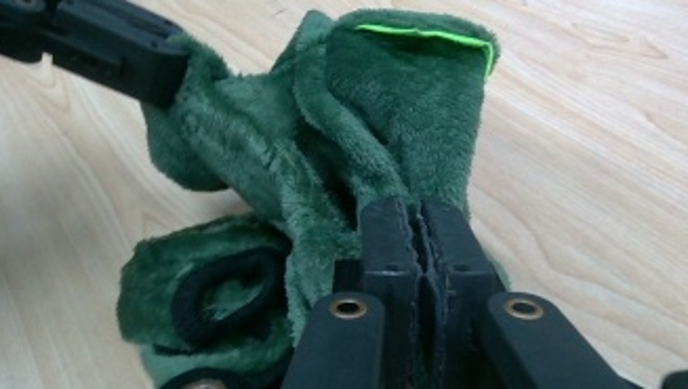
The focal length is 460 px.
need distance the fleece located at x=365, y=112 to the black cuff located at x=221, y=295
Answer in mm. around 90 mm
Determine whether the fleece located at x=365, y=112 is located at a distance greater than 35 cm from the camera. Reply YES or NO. NO
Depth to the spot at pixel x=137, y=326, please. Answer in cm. around 17.2 cm
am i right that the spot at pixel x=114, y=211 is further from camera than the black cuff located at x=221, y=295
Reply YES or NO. YES
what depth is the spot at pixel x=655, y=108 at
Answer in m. around 0.236 m
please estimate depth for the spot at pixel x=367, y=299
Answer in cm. around 7.0 cm
